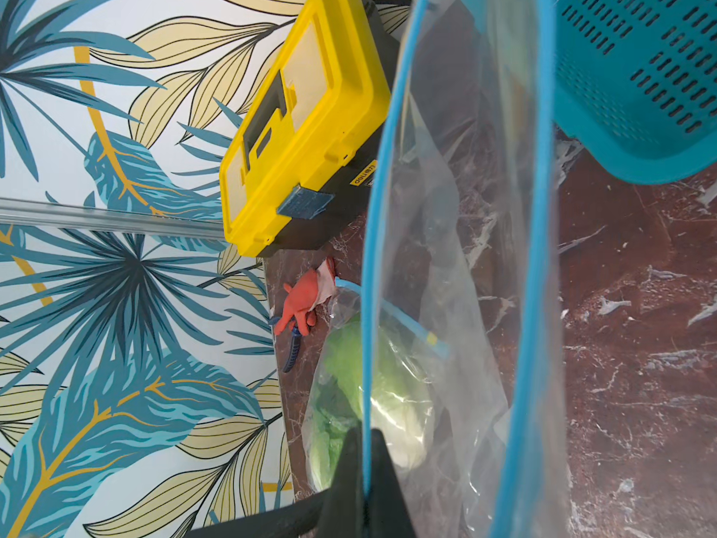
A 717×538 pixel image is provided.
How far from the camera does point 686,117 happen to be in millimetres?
256

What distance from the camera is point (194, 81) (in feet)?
1.627

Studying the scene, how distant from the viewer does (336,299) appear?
0.567m

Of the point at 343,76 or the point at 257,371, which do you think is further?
the point at 257,371

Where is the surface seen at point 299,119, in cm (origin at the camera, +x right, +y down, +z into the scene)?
(-6.7, -15.9, 36.8)

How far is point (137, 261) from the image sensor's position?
29.26 inches

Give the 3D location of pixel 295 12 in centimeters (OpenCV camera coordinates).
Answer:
(-8.6, -32.7, 43.8)

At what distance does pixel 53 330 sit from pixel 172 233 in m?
0.285

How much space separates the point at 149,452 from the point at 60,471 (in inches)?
4.98

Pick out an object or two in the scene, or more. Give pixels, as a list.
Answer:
- clear zipper bag (458, 273)

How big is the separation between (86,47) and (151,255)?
43.6 cm

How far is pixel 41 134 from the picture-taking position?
20.37 inches

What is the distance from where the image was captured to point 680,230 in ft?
0.848

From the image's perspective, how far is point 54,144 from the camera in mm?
540

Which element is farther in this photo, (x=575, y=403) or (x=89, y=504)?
(x=89, y=504)

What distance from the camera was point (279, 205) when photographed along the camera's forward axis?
0.446 metres

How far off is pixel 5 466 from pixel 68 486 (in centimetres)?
9.2

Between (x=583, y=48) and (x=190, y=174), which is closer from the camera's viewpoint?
(x=583, y=48)
